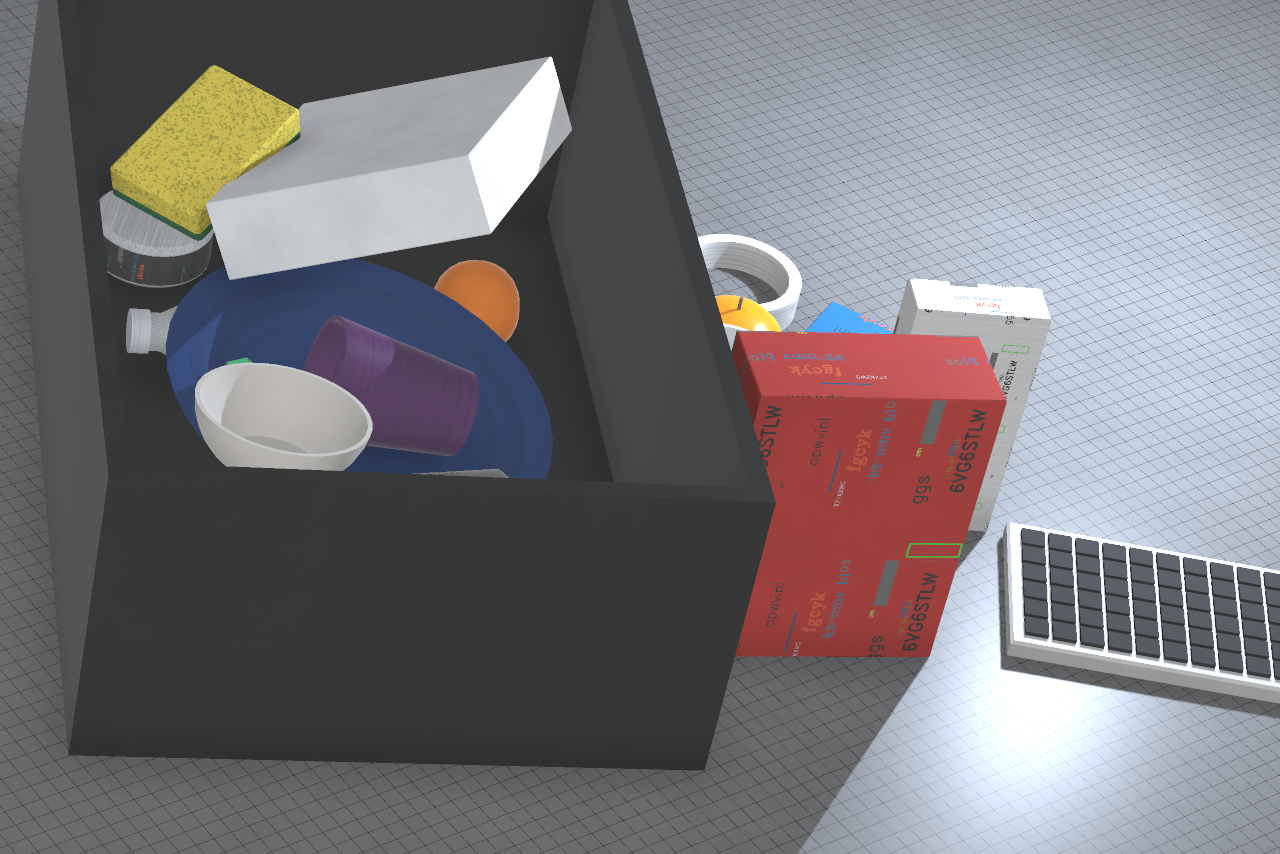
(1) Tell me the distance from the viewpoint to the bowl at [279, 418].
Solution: approximately 2.65 m
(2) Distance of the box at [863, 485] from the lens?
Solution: approximately 2.68 m
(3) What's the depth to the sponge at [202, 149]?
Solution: approximately 2.80 m
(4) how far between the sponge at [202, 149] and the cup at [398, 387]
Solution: approximately 0.24 m
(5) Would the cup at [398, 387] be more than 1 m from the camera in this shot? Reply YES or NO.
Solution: YES
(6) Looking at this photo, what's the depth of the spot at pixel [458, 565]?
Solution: approximately 2.52 m
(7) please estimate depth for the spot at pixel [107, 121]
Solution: approximately 2.99 m
